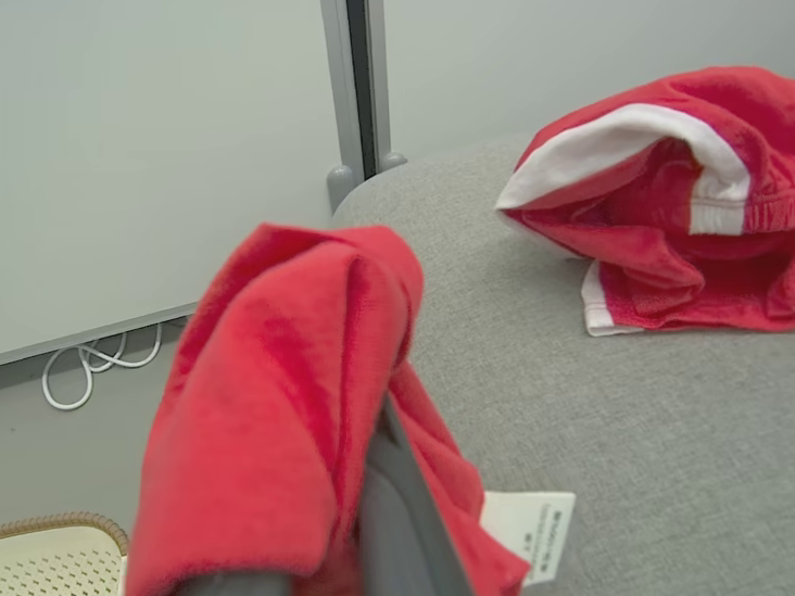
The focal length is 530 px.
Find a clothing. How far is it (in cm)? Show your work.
Pixel: (714, 179)
Endpoints: (699, 70), (705, 325)
Apparent size = √((705 − 699)² + (325 − 70)²) = 255 px
Physical size ≈ 11.3 cm
Depth = focal length × physical size ÷ apparent size = 530 × 11.3 ÷ 255 = 23.5 cm
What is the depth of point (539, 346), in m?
0.271
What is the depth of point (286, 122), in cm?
69.0
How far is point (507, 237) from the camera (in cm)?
34.2
